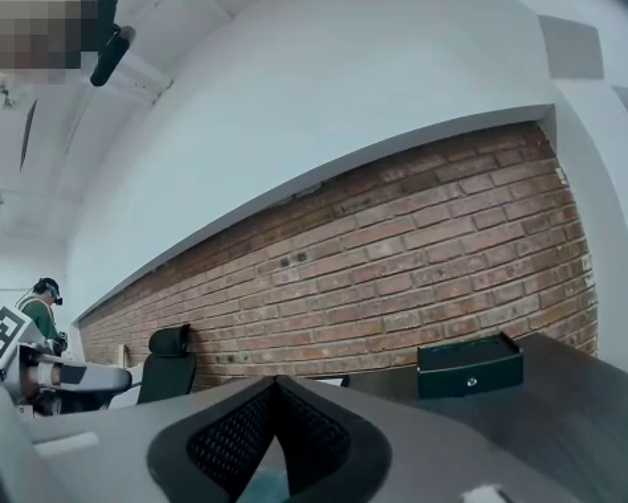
Along the viewing direction, how far away is the spot at <341, 146>?
Answer:
Approximately 59.4 centimeters.
what depth is the spot at <325, 258> at
Answer:
Approximately 70.8 centimeters.
How much larger is the depth of the spot at <117, 138> than that of the spot at <196, 273>?
Answer:
Approximately 49.4 centimeters.
